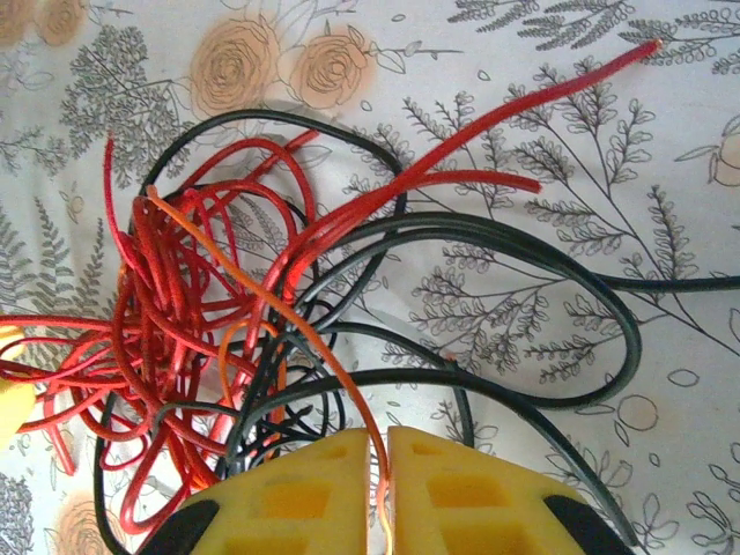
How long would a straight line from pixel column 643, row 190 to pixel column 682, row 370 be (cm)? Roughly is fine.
5 centimeters

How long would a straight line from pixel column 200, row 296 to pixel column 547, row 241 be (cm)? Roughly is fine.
11 centimeters

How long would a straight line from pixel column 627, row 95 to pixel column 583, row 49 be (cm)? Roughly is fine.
2 centimeters

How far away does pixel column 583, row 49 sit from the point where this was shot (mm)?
124 millimeters

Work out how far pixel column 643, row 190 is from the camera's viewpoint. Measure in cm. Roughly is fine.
12 centimeters

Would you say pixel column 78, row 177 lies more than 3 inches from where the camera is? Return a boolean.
true

